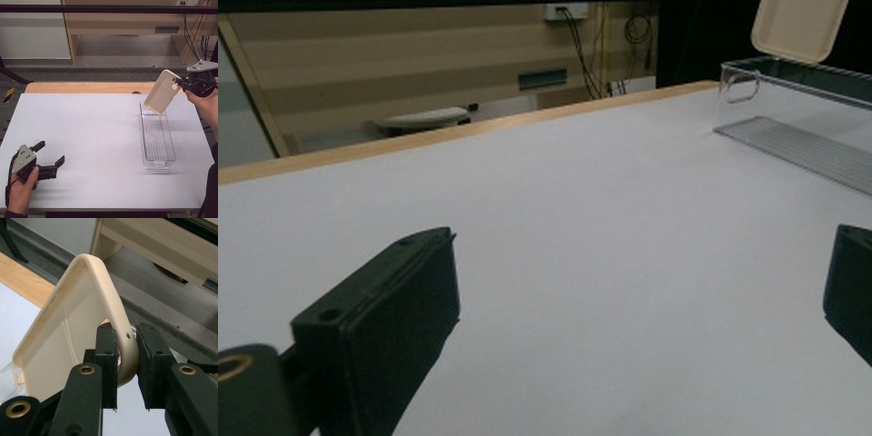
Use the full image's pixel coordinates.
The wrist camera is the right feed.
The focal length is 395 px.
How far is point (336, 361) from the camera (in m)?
0.06
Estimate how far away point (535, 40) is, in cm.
146.0
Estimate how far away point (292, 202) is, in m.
0.30
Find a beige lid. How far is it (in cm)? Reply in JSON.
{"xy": [797, 28], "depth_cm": 41.0}
